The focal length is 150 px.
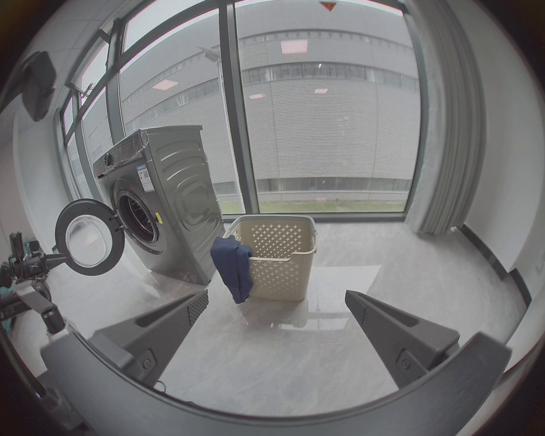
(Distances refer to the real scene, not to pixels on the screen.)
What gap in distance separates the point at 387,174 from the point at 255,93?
1203mm

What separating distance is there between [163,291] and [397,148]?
197.5cm

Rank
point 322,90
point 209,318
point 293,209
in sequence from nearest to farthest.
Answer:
point 209,318
point 322,90
point 293,209

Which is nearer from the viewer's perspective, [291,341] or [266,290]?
[291,341]

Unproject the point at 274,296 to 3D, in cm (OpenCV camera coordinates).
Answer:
(1.0, 38.1, 66.1)

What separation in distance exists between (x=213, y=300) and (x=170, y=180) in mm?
633

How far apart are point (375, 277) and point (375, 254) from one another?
198 millimetres

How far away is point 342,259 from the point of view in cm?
86.1

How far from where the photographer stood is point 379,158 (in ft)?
3.145

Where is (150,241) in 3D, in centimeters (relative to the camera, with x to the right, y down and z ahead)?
(-67.8, 13.5, 66.4)

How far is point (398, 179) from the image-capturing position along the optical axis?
3.303 feet

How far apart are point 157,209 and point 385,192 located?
1.574 m

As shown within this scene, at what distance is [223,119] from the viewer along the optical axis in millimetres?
946

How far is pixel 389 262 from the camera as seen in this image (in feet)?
2.495

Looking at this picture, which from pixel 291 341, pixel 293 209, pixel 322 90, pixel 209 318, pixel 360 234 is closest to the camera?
pixel 291 341

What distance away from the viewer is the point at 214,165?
45.16 inches

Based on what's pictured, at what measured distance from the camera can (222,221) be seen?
0.957 m

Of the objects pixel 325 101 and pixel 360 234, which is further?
pixel 360 234

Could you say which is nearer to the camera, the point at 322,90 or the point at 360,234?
the point at 322,90

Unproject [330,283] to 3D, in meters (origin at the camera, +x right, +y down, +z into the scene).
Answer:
(0.311, 0.354, 0.727)

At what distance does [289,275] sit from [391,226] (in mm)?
1097

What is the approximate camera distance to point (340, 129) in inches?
35.82

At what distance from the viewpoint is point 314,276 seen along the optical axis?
2.562 feet
